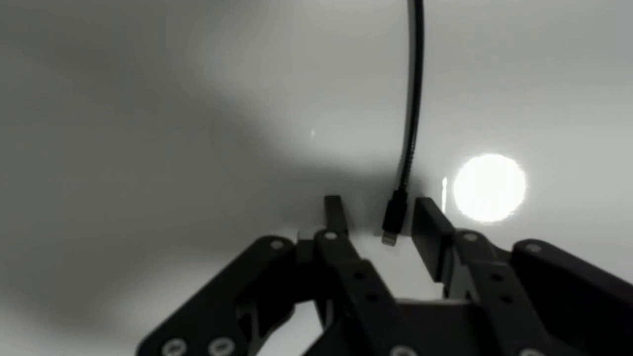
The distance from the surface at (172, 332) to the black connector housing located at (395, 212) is 11.2 centimeters.
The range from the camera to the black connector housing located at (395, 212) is 16.8 centimeters.
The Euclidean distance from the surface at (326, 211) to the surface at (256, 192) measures 4.1 centimeters.
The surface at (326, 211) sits 14.8 centimeters from the camera.
